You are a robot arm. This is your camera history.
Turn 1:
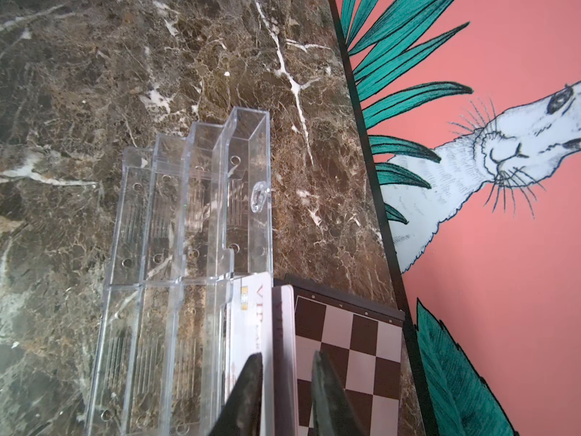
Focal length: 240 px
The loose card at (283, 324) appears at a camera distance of 11.8 centimeters.
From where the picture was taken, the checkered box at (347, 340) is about 20.4 centimeters away.
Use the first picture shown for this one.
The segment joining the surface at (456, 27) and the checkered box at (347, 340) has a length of 30.7 centimeters.
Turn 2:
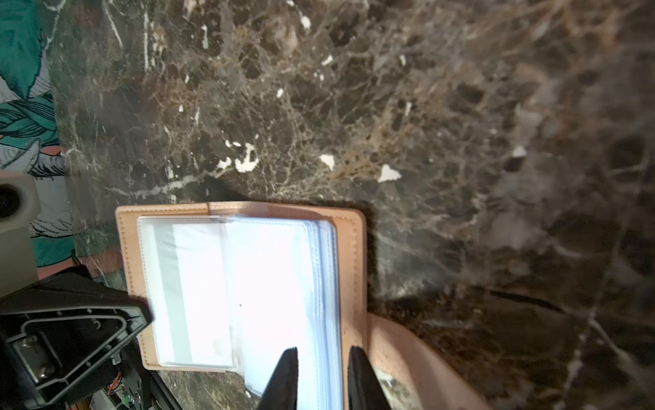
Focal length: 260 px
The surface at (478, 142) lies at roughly 8.0 centimeters from the camera.
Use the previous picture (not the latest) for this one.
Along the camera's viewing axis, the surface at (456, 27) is 25.8 centimeters out.
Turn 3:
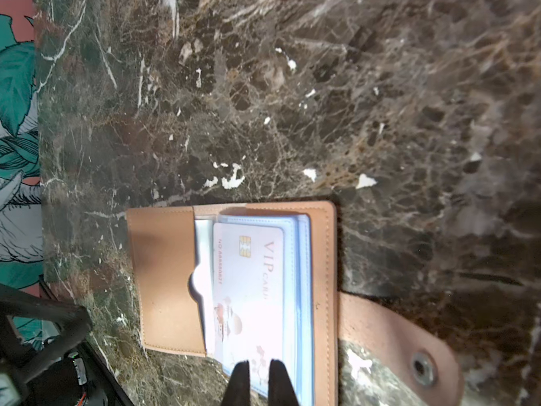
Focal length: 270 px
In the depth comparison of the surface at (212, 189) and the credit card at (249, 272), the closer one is the credit card at (249, 272).
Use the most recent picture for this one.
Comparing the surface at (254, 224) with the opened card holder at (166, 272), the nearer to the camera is the surface at (254, 224).
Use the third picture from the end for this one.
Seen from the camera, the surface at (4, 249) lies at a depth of 16.8 centimeters.
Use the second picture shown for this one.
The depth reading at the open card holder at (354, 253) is 10.5 centimeters.
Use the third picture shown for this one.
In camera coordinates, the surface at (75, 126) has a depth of 37.0 centimeters.
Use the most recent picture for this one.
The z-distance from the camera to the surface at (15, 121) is 51.4 centimeters.
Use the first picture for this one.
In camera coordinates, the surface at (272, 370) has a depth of 10.8 centimeters.
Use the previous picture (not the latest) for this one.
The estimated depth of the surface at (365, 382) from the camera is 7.2 centimeters.
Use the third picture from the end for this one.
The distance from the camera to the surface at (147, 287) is 19.2 centimeters.
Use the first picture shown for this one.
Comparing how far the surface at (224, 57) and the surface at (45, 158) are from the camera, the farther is the surface at (224, 57).
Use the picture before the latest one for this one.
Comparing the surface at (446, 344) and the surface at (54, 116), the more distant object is the surface at (54, 116).
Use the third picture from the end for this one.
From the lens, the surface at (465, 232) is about 25.3 centimeters away.
